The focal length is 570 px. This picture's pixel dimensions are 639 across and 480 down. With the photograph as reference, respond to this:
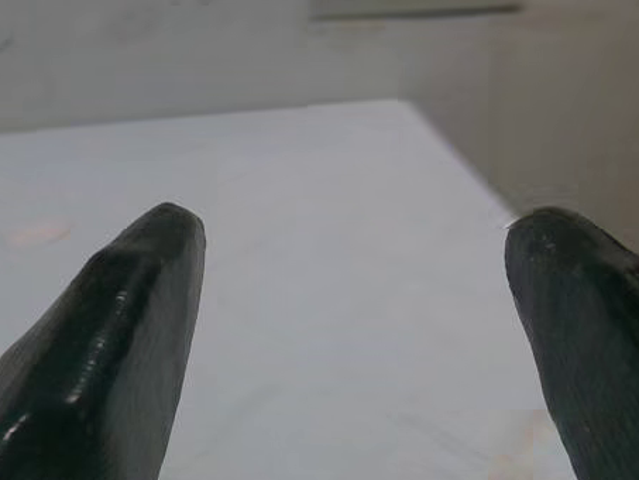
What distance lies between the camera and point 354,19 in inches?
32.56

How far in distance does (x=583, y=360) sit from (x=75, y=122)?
927 mm

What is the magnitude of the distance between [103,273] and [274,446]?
0.192 meters

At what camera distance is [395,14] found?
2.698 ft

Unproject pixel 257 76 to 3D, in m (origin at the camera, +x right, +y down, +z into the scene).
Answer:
(-0.096, -0.252, 0.863)

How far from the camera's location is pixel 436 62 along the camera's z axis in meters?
0.851

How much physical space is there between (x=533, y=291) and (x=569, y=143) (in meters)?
0.909

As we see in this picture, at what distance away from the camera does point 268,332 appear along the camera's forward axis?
0.326 metres

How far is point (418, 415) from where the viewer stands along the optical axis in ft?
0.840

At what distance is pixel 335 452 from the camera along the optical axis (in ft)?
0.788

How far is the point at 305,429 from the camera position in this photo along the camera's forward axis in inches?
9.95

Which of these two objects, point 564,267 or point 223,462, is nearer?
point 564,267

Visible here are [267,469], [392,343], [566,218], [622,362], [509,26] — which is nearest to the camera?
[622,362]

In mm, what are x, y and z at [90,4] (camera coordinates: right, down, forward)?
(-342, -351, 818)

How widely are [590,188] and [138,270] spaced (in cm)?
99.7

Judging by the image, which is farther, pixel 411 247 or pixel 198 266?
pixel 411 247

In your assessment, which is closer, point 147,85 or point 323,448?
point 323,448

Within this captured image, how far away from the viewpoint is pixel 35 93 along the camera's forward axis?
0.857 metres

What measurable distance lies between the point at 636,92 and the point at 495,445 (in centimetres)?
82.6

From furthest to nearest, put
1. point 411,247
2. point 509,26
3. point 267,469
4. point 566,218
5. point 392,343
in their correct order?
1. point 509,26
2. point 411,247
3. point 392,343
4. point 267,469
5. point 566,218

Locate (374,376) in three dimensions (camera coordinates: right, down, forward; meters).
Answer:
(0.027, 0.066, 0.284)

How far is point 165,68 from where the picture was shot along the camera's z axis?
0.854 metres

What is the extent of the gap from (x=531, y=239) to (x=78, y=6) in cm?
89.5
